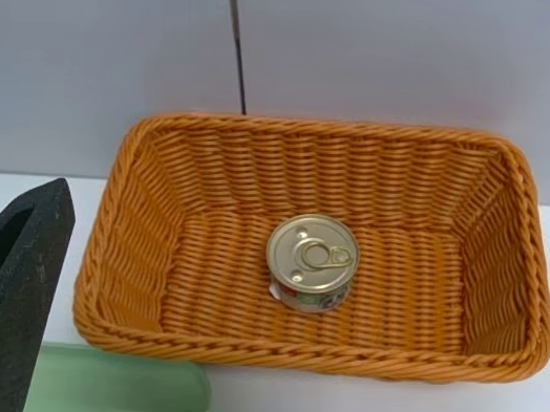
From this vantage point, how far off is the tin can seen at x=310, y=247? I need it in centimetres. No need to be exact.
about 49 cm

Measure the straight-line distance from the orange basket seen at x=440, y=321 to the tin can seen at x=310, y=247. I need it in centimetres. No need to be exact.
about 11 cm

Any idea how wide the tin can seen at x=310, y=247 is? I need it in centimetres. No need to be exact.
about 6 cm

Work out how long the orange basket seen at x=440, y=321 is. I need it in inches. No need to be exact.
about 12 in

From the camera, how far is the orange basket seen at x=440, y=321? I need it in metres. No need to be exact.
about 0.50 m

